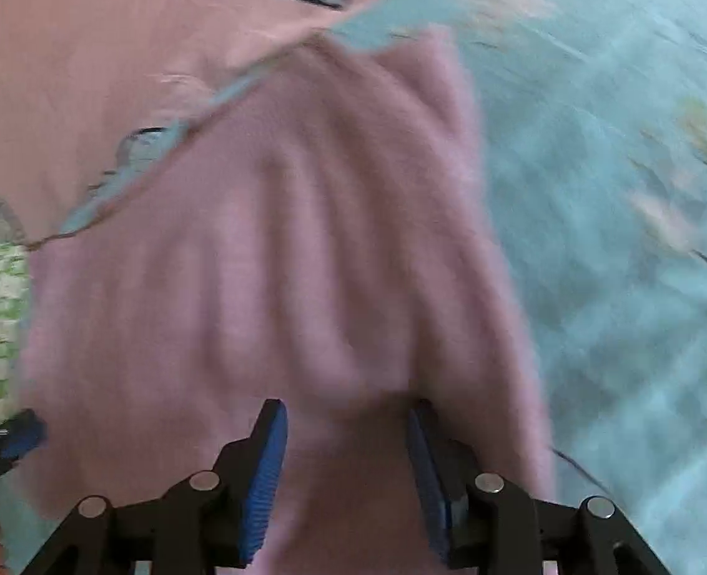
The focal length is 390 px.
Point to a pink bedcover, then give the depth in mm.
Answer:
(67,55), 231 mm

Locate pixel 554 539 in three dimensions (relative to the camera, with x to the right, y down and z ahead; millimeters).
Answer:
(43, 53, 60)

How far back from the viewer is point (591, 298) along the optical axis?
4.56 inches

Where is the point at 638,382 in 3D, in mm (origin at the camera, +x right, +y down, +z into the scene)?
(93, 29, 96)

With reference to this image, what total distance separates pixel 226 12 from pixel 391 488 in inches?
13.61

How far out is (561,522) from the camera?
64 mm

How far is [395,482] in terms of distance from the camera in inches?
4.41

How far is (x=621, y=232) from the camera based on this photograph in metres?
0.113

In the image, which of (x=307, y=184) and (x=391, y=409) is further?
(x=307, y=184)

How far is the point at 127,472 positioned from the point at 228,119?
0.222m

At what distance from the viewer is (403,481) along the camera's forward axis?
11.1 centimetres

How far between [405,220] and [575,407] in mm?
87

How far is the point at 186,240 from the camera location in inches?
7.78

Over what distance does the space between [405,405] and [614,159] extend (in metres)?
0.123

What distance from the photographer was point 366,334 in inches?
5.21

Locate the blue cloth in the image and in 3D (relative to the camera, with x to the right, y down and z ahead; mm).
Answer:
[661, 210], at (112, -30, 105)

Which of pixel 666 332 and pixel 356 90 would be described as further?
pixel 356 90

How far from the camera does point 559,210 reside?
12.9 centimetres

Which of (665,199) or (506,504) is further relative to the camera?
(665,199)
